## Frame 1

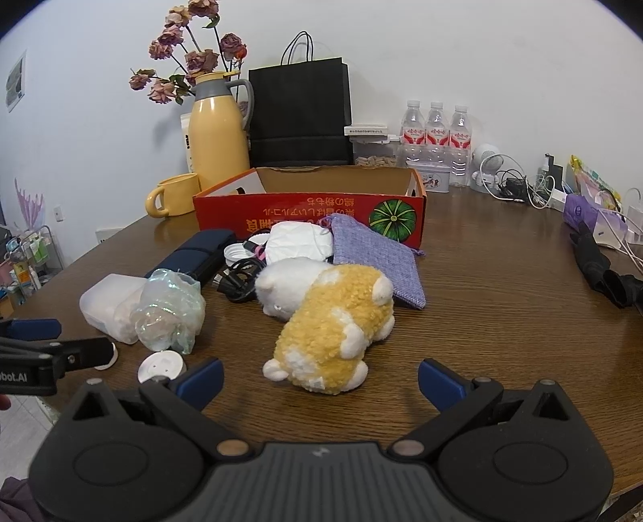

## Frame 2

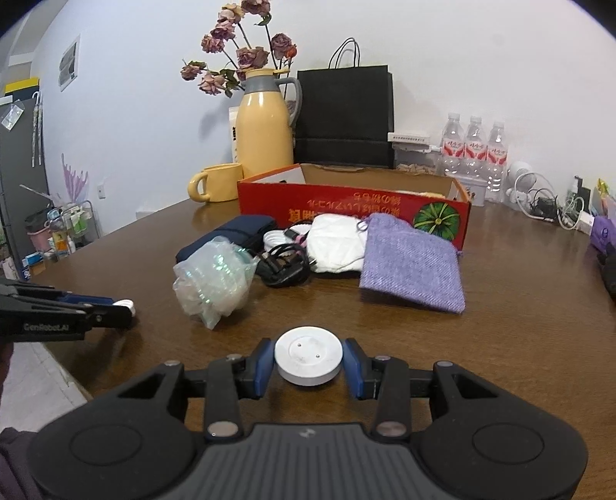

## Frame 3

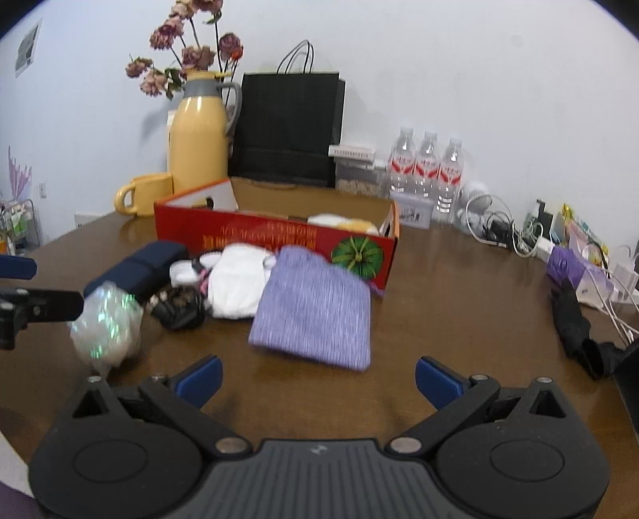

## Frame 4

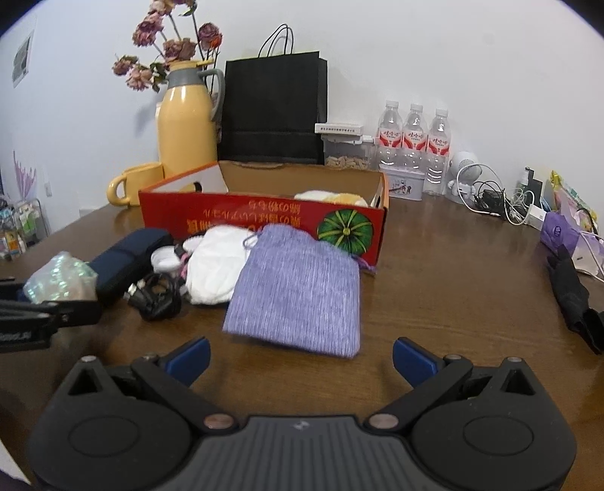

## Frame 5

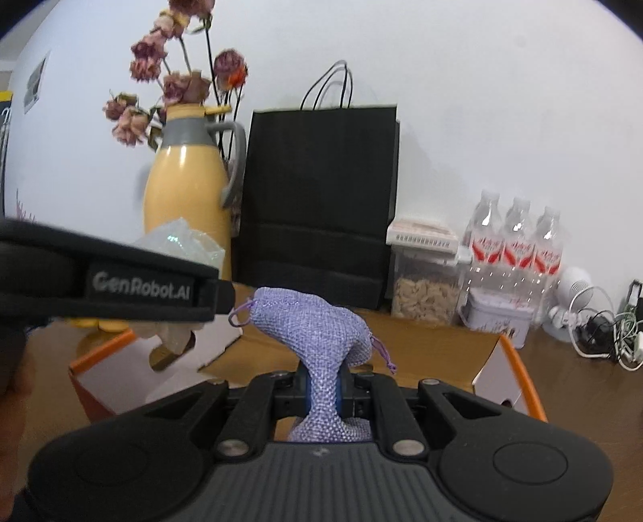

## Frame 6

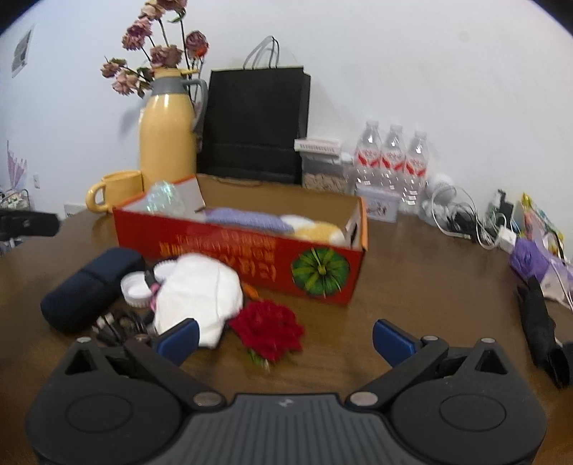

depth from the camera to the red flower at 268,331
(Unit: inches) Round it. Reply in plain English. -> I'd estimate 8 inches.
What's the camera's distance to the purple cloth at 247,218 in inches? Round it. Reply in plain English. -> It's roughly 13 inches from the lens.
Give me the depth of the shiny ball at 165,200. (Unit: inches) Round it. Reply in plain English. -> It's about 12 inches away.
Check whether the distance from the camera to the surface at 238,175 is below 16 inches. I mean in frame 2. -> No.
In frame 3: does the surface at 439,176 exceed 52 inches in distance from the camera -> No.
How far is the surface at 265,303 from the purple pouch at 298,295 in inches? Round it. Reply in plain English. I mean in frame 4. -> That's roughly 1 inch.
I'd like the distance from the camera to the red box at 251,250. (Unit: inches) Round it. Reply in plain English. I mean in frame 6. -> Close to 11 inches.
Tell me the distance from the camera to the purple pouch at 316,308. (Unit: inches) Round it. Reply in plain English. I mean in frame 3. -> I'd estimate 10 inches.
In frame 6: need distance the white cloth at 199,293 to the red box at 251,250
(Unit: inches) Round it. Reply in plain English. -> It's about 3 inches.
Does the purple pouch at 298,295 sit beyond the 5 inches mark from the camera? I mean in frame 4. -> Yes.
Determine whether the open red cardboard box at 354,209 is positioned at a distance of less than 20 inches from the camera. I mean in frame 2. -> Yes.
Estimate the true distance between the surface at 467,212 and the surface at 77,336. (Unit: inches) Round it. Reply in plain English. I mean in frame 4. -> My estimate is 28 inches.
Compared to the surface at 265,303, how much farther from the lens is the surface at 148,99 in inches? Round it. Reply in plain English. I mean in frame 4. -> The gap is 21 inches.
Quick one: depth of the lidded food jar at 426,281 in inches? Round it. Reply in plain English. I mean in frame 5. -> Roughly 16 inches.
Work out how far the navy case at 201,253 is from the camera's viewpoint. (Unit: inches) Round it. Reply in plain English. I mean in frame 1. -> Somewhere near 13 inches.
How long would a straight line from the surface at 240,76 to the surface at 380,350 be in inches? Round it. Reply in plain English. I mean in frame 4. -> It's about 27 inches.
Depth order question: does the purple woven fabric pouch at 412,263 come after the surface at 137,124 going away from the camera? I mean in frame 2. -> No.
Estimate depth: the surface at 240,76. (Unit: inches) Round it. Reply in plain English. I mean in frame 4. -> 22 inches or so.
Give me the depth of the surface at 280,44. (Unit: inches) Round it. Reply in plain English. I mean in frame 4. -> I'd estimate 23 inches.
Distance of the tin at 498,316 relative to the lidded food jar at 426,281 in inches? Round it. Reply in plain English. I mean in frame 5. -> About 5 inches apart.
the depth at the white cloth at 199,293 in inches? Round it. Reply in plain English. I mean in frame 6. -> Looks like 9 inches.
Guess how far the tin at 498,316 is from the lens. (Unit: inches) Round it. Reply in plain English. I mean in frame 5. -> The camera is 15 inches from the tin at 498,316.
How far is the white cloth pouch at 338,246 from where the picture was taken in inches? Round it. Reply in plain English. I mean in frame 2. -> It's roughly 12 inches from the lens.
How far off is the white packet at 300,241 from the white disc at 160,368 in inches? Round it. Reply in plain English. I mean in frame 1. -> About 8 inches apart.
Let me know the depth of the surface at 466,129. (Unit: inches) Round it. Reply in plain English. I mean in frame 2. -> About 24 inches from the camera.
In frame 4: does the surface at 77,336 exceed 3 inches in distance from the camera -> Yes.
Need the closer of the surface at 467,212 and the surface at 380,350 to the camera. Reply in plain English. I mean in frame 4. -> The surface at 380,350, I think.
